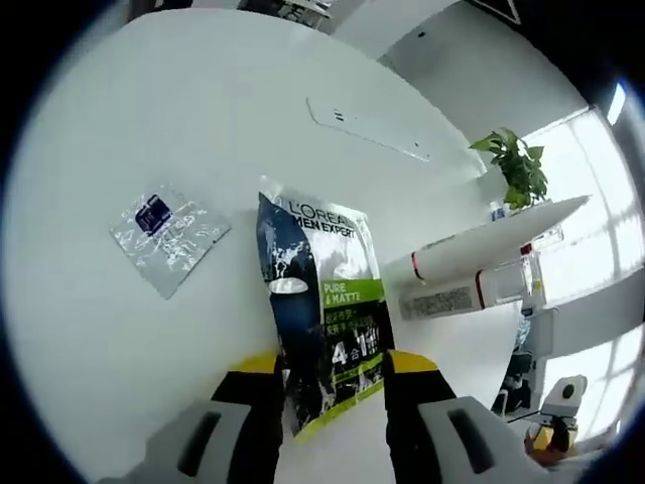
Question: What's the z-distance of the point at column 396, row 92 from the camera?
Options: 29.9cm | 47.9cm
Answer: 47.9cm

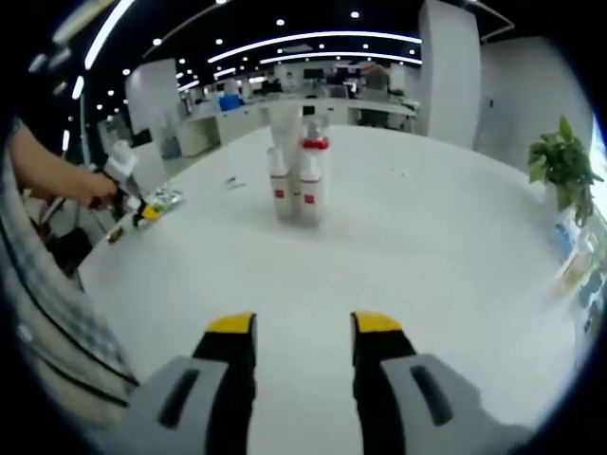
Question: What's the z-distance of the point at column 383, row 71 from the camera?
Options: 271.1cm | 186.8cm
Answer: 271.1cm

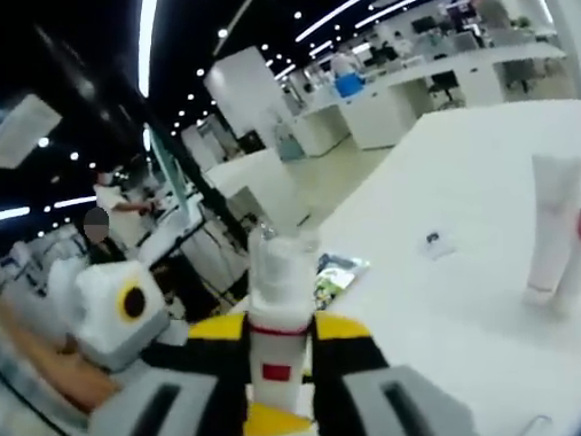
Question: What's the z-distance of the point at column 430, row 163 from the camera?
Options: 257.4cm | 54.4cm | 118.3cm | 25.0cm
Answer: 54.4cm

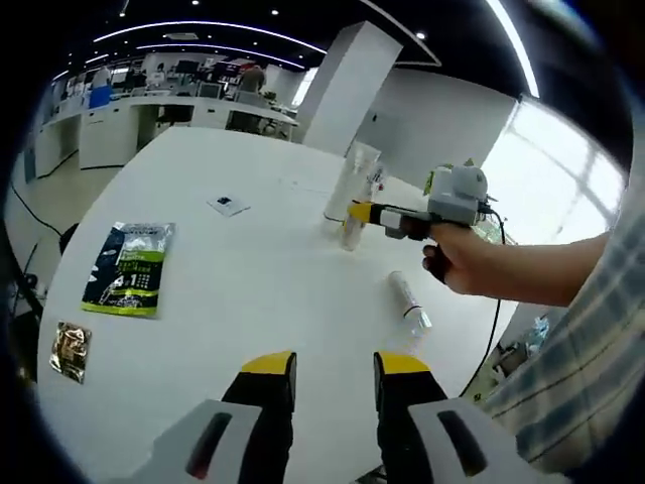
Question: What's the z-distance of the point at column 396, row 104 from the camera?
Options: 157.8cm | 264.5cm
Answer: 264.5cm

